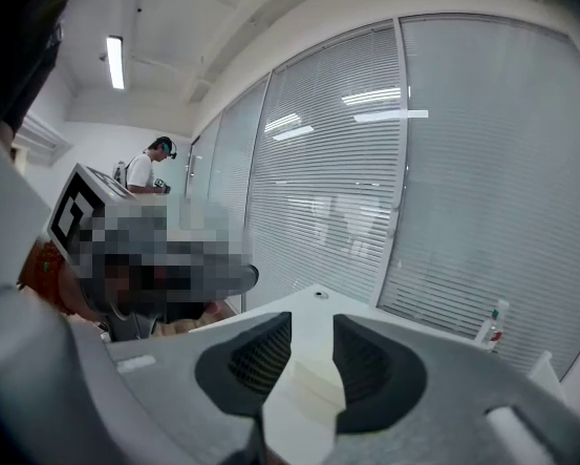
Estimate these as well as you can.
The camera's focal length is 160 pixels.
Prompt: The spot at 435,233 — depth?
1. 0.449 m
2. 0.211 m
Response: 1

Prompt: How much depth separates the spot at 259,170 from the spot at 200,130?
1. 3.455 m
2. 1.459 m
3. 2.246 m
Response: 2

Prompt: Camera-to-spot at 316,225 range?
1. 0.405 m
2. 0.583 m
3. 0.282 m
4. 0.838 m
Response: 4

